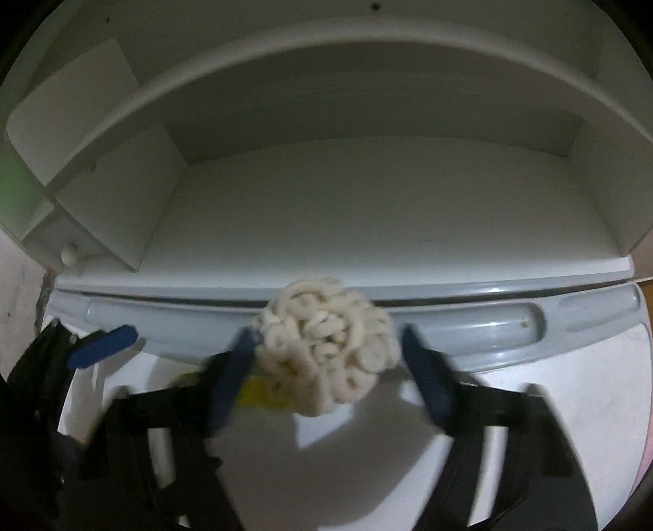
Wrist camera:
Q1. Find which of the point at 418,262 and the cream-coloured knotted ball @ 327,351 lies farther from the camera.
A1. The point at 418,262 is further.

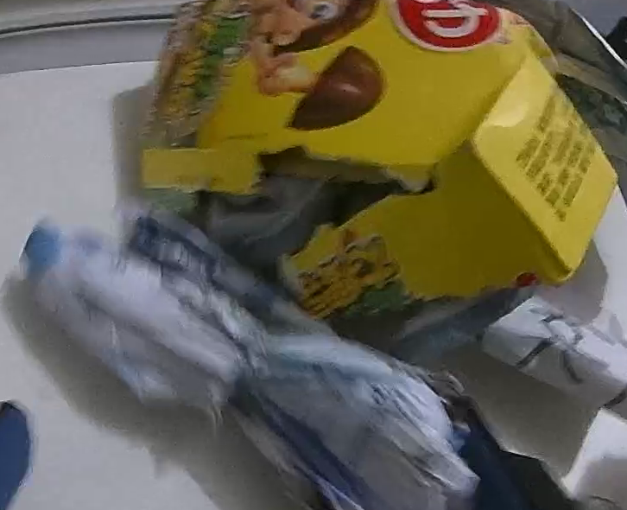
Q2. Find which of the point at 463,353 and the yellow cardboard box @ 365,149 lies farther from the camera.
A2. The point at 463,353 is further.

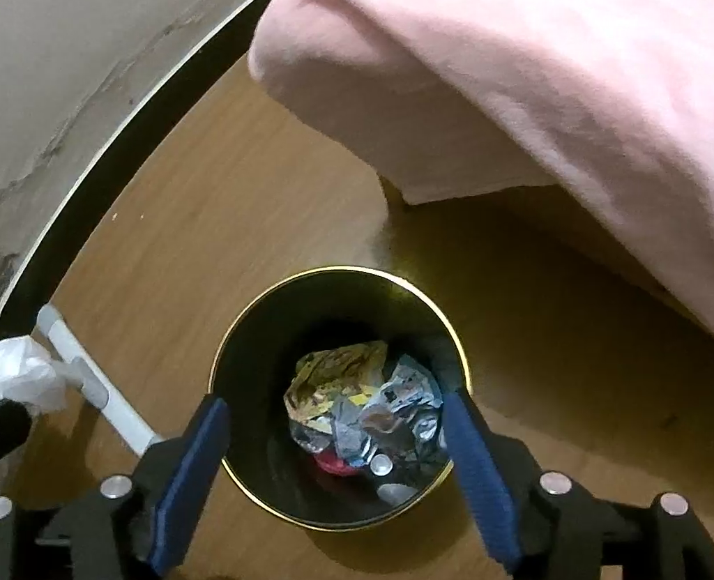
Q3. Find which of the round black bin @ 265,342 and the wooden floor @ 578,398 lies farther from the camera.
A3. The wooden floor is further.

